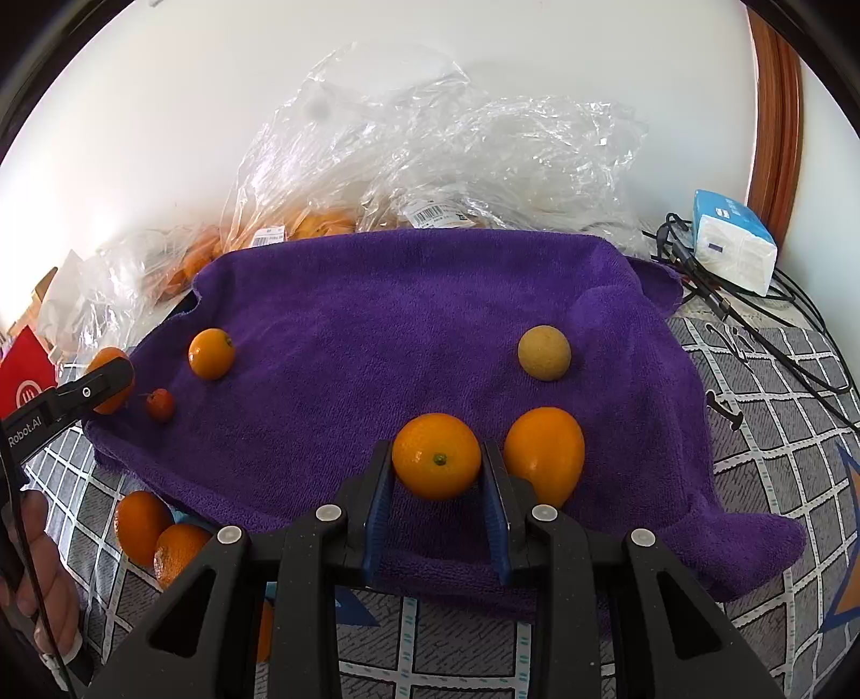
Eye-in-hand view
Name the side of the tiny red fruit near (160, 404) where the smooth orange near (437, 456) isn't, left or right.
left

If the tiny red fruit near (160, 404) and the oval orange near (544, 455) traded places in a tray, with the tiny red fruit near (160, 404) moving to where the oval orange near (544, 455) is, which way in the image would the tiny red fruit near (160, 404) move, left or right?
right

